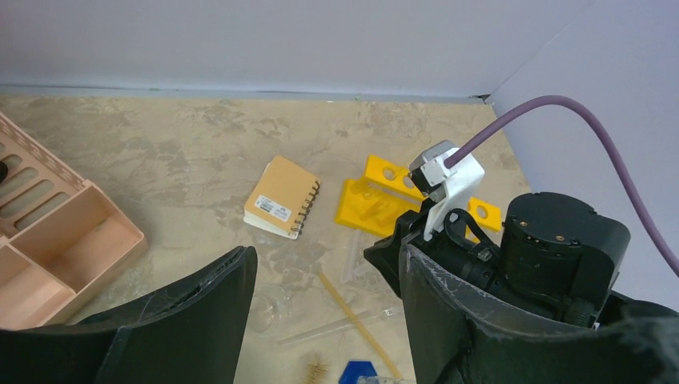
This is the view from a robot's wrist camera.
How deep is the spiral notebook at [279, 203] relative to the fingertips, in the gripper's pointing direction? 24.2cm
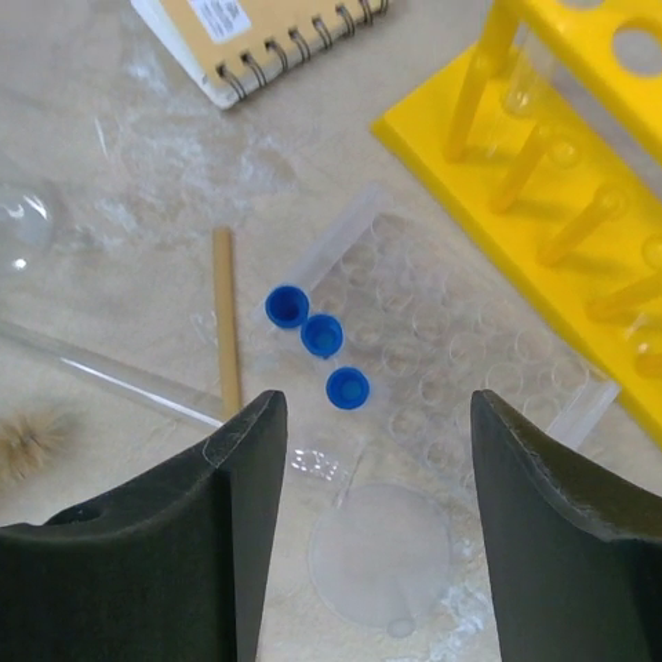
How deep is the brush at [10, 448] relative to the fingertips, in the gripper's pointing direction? 3.1cm
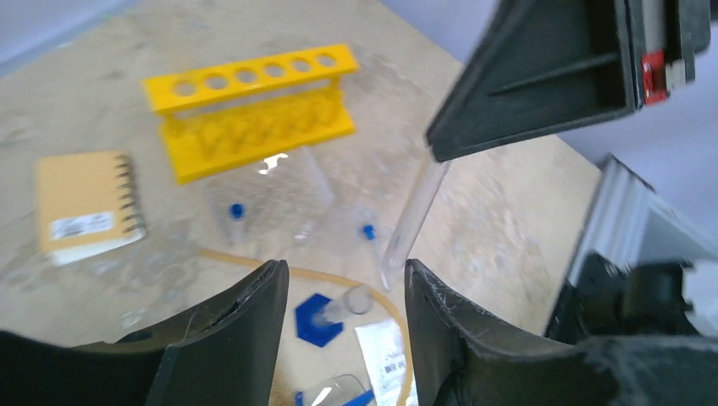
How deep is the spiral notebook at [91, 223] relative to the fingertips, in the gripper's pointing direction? 15.0cm
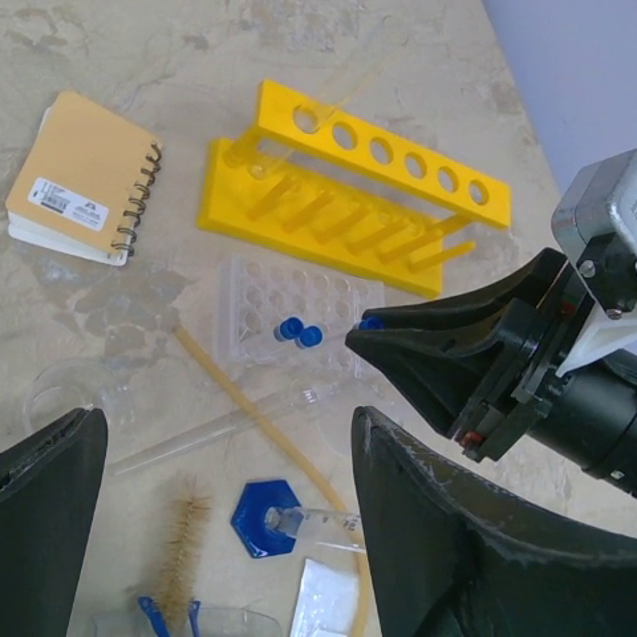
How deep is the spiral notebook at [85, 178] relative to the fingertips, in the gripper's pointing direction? 25.7cm
